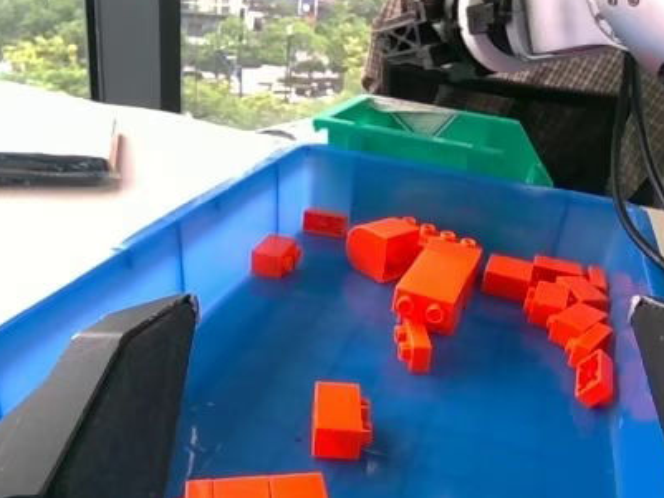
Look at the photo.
Query: What's the distance from my viewpoint to the point at x=239, y=435?
Result: around 26.0 cm
Query: If you stretched a string from the point at x=616, y=397 straight to the point at x=239, y=435, how long would it be?
Result: around 16.8 cm
Query: is the point at x=537, y=474 nearer to camera compared to the point at x=616, y=397
Reply YES or NO.
Result: YES
Query: What's the extra depth of the point at x=547, y=253 beyond the point at x=285, y=414?
Result: around 15.6 cm
Query: Which is nearer to us in this shot, the point at x=409, y=146 or the point at x=560, y=366?
Result: the point at x=560, y=366
